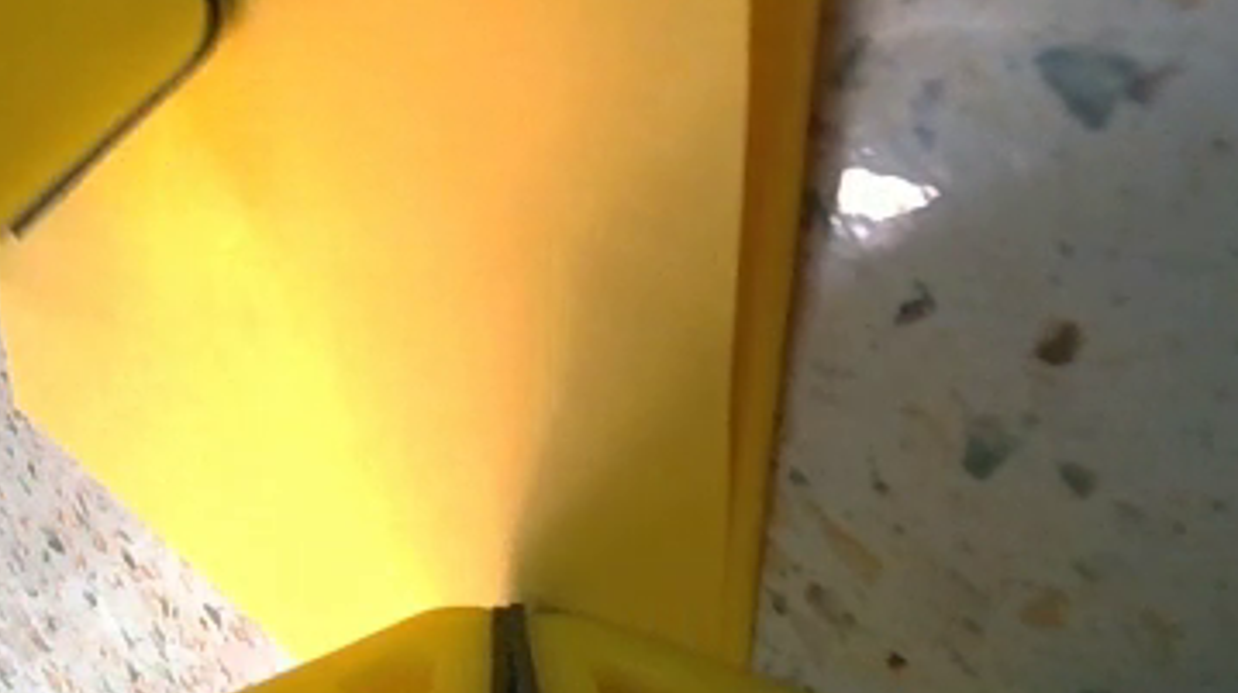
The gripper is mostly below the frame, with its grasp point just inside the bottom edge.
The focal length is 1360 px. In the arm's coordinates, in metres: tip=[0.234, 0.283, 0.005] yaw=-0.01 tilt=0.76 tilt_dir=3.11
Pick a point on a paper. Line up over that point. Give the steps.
Paper: at (408, 318)
Going straight down, the gripper lands at: (537, 664)
Error right in the image ≈ -0.009 m
Error up in the image ≈ 0.025 m
Image right, in the arm's axes = (cos(yaw), sin(yaw)) = (cos(-0.01), sin(-0.01)) = (1.000, -0.010)
Image up, in the arm's axes = (-sin(yaw), cos(yaw)) = (0.010, 1.000)
Move = error right · image right + error up · image up = -0.009 · (1.000, -0.010) + 0.025 · (0.010, 1.000) = (-0.009, 0.025) m
Goal = tip + move = (0.234, 0.283) + (-0.009, 0.025) = (0.225, 0.308) m
Distance to move = √((-0.009)² + 0.025²) = 0.027 m
Lined up before the move (within 0.02 m)? 0.027 ≥ 0.02, so no
